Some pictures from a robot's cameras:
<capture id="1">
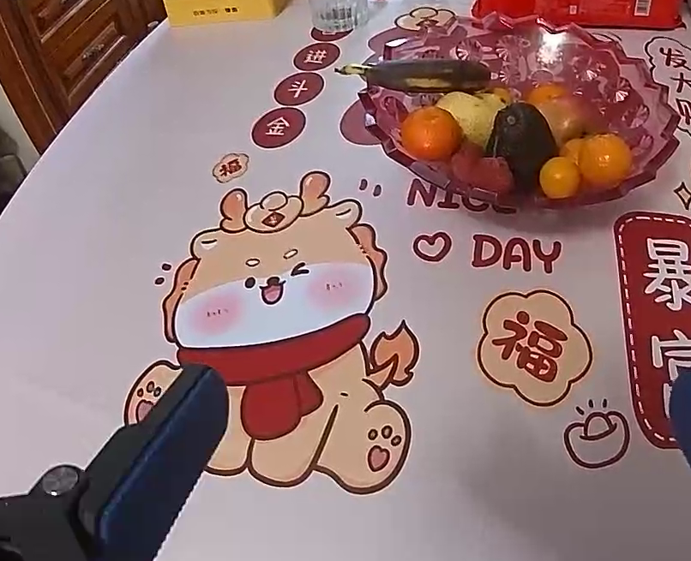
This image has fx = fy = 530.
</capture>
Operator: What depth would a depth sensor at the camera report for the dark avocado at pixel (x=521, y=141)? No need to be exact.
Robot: 360 mm
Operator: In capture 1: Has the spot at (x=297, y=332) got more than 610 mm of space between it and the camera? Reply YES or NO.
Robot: NO
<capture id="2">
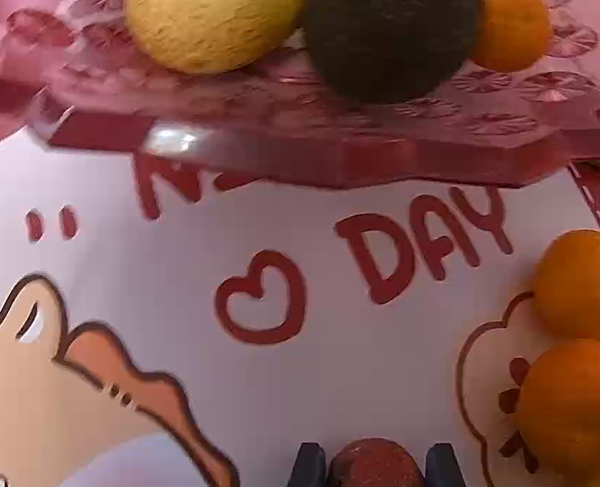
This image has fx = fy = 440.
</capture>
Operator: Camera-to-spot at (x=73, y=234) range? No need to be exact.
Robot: 142 mm
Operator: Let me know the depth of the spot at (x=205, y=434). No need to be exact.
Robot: 120 mm
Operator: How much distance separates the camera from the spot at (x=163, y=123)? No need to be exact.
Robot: 80 mm
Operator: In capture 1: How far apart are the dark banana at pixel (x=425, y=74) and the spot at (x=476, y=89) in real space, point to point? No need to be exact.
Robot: 57 mm
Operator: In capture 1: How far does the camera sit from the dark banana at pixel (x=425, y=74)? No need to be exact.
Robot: 404 mm
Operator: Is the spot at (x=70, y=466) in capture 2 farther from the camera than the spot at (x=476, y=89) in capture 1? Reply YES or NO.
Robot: NO
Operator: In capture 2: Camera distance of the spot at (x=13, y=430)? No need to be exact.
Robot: 114 mm
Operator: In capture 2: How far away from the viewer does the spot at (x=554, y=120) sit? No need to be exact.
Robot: 104 mm
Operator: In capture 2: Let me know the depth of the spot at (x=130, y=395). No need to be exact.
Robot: 122 mm
